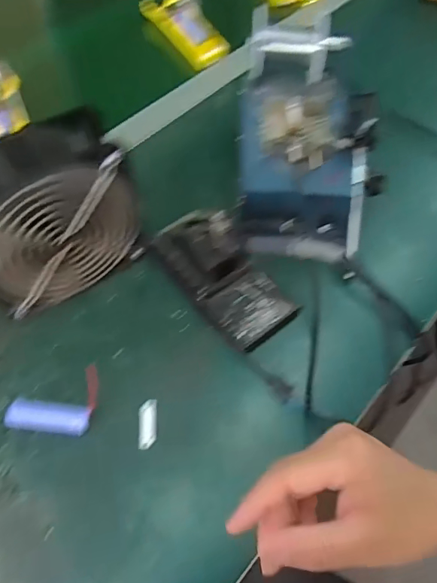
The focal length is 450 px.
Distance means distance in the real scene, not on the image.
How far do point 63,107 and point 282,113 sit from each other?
0.575 metres

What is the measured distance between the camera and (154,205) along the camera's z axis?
53.3 cm

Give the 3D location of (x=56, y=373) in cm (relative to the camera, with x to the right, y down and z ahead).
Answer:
(-14.4, 7.5, 41.3)

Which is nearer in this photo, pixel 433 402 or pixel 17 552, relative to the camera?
pixel 17 552

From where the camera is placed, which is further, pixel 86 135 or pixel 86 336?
pixel 86 336

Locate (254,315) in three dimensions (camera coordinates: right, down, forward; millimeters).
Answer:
(36, 25, 443)

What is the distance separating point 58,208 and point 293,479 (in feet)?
0.879

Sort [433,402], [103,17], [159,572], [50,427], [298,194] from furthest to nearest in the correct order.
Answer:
[433,402]
[103,17]
[298,194]
[50,427]
[159,572]

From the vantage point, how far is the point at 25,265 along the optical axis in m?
0.389

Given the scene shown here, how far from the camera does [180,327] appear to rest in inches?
17.22

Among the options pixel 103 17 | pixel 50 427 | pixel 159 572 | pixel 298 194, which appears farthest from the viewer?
pixel 103 17

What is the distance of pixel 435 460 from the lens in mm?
1065

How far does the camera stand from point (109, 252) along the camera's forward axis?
43.9cm

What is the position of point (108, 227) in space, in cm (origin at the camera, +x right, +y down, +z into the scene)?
(-9.6, -5.5, 41.5)

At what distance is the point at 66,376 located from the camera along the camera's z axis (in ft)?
1.341

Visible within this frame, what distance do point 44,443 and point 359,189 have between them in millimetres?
378

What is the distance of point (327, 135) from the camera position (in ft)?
1.464

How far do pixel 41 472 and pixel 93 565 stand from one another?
0.084 metres

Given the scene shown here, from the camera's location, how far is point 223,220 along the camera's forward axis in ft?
1.271

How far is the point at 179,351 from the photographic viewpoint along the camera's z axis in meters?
0.425

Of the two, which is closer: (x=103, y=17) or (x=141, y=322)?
(x=141, y=322)

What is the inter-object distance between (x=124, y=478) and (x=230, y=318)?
17.3cm

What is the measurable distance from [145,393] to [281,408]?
0.403 ft
